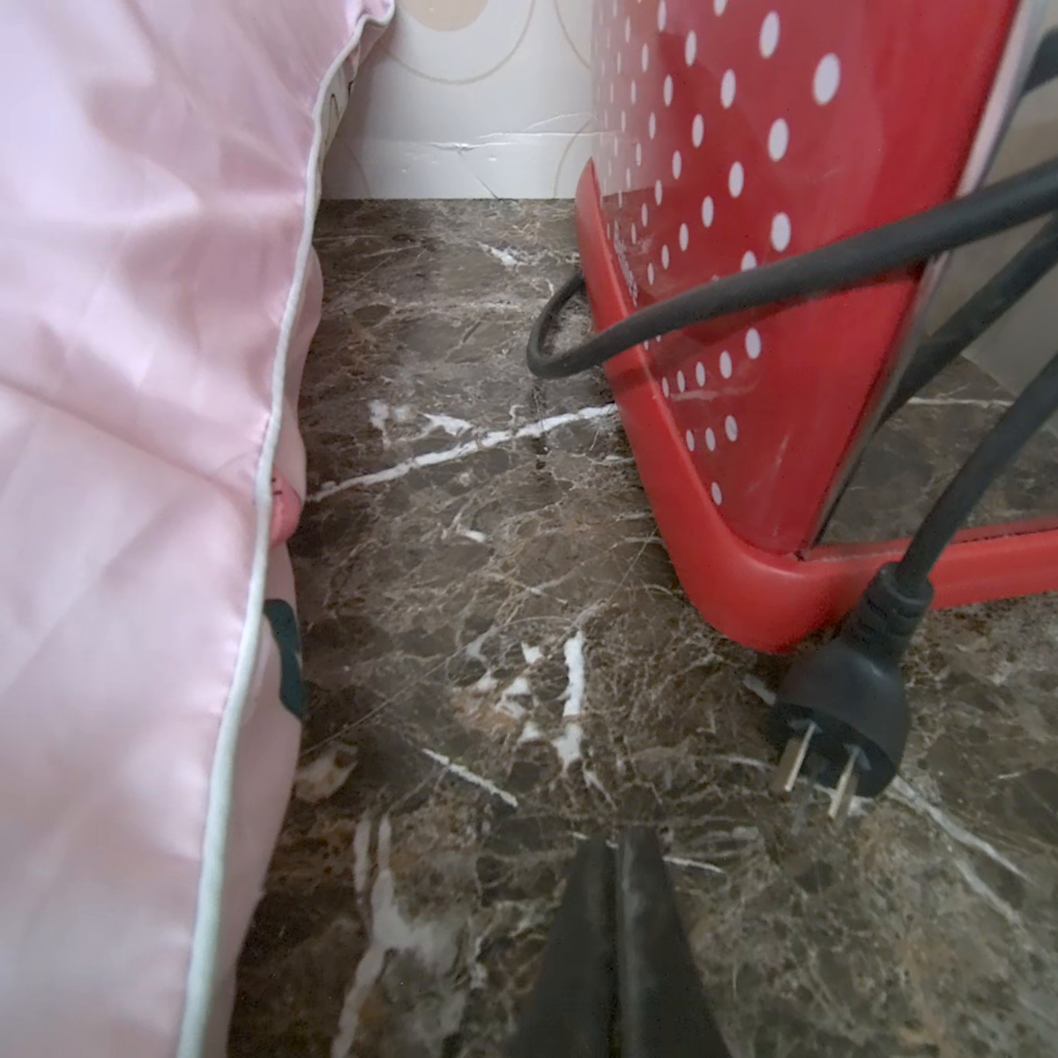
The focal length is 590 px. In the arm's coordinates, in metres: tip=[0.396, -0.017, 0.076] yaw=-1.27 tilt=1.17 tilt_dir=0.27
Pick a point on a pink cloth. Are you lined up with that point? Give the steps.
Pink cloth: at (46, 170)
Going straight down, the gripper lands at: (601, 933)
Offset right in the picture ≈ -0.135 m
Offset up in the picture ≈ 0.122 m
Picture right, in the arm's axes = (cos(yaw), sin(yaw)) = (cos(-1.27), sin(-1.27)) = (0.296, -0.955)
Picture up, in the arm's axes = (-sin(yaw), cos(yaw)) = (0.955, 0.296)
Move = offset right × picture right + offset up × picture up = -0.135 × (0.296, -0.955) + 0.122 × (0.955, 0.296) = (0.077, 0.165) m
Target = tip + move = (0.396, -0.017) + (0.077, 0.165) = (0.473, 0.148) m
Distance to move = √(0.077² + 0.165²) = 0.182 m
Lined up (within 0.02 m)? 0.182 ≥ 0.02, so no
